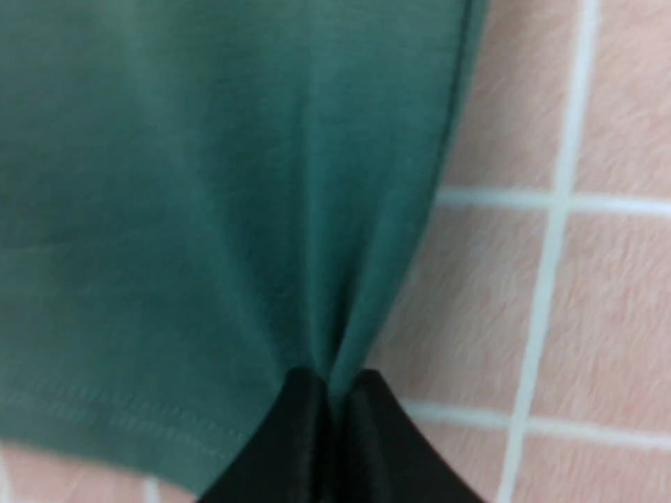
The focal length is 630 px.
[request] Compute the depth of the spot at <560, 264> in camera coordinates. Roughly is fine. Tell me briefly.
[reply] Roughly 116 millimeters from the viewpoint.
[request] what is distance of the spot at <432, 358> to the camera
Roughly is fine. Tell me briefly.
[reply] About 128 millimeters.
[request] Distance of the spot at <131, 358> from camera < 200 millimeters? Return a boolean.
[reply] true
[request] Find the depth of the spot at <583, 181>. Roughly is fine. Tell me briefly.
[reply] Somewhere near 110 millimeters.
